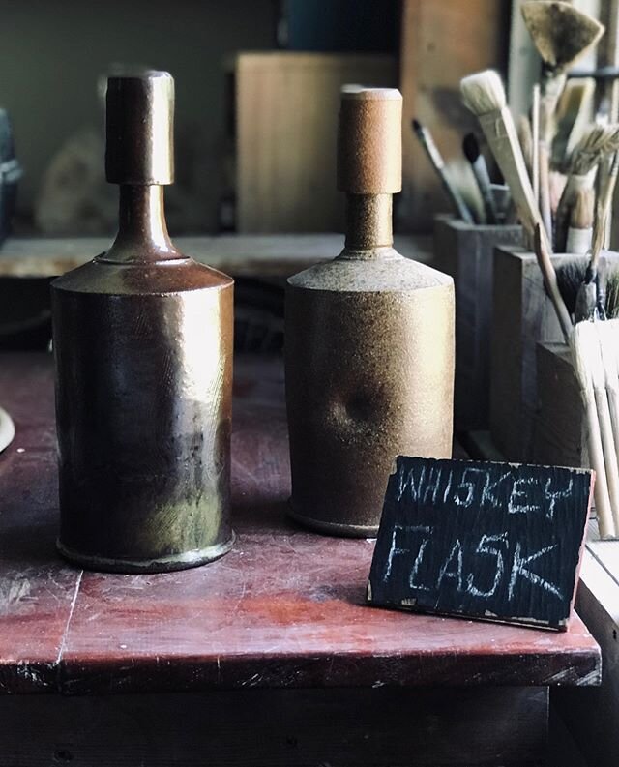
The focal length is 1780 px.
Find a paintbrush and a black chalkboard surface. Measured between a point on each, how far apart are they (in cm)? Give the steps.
Paintbrush: pixel (593, 425), depth: about 85.4 cm
Black chalkboard surface: pixel (482, 541), depth: about 79.0 cm
Gap across the image: about 7.8 cm
Depth gap = 85.4 - 79.0 = 6.4 cm
Total distance = sqrt(gap across the image^2 + depth gap^2) = sqrt(7.8^2 + 6.4^2) = 10.1 cm
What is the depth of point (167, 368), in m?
0.809
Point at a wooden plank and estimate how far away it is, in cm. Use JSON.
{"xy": [294, 136], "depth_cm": 134.5}
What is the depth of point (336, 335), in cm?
84.2
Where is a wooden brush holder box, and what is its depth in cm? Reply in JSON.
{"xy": [472, 308], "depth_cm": 109.6}
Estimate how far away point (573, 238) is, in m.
0.968
